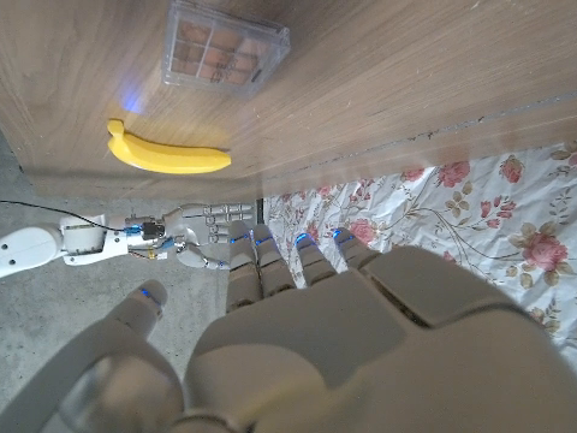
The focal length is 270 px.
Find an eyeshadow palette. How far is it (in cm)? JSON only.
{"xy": [225, 48], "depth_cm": 17.5}
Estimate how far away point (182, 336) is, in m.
1.056
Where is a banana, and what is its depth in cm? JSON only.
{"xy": [174, 160], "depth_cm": 38.5}
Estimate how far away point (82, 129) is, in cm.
31.6
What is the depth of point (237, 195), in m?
1.020
